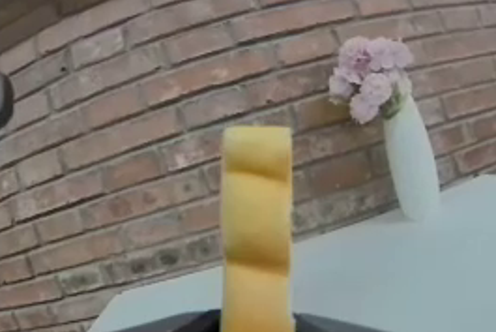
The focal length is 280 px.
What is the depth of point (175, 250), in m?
0.491
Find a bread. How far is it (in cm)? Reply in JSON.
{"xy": [257, 154], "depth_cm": 10.4}
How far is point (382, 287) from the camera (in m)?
0.305
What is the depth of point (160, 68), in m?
0.453
